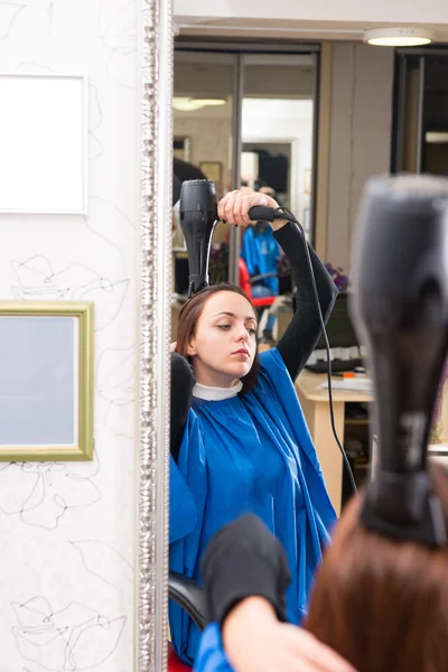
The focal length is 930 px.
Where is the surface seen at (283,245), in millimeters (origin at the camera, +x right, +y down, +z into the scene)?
(93, -140, 1439)

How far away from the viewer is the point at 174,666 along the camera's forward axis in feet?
4.66

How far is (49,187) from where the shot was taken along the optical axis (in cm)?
135

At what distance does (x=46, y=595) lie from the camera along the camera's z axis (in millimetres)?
1431

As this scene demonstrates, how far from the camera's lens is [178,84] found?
4.50ft

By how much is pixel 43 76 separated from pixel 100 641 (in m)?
0.86

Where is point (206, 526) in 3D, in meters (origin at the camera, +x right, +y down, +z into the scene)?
(-0.03, 0.28, 1.36)

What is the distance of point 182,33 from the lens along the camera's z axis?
136 centimetres

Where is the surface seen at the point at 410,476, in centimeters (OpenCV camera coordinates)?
(10, 8, 51)

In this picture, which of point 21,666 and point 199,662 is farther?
point 21,666

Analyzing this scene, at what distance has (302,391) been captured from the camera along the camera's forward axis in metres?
1.55

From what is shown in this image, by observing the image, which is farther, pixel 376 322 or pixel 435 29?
pixel 435 29

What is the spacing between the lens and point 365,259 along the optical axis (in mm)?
461

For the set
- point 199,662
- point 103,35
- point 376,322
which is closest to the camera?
point 376,322

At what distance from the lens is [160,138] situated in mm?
1315

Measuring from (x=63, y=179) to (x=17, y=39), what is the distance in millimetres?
209

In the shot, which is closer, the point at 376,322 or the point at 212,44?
the point at 376,322

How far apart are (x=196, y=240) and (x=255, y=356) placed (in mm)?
200

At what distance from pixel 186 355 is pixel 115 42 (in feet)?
1.53

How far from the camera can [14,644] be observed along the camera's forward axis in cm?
145

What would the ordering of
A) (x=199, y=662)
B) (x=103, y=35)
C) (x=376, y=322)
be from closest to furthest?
(x=376, y=322), (x=199, y=662), (x=103, y=35)

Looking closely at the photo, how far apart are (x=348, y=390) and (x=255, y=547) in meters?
1.03

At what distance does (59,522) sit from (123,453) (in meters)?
0.15
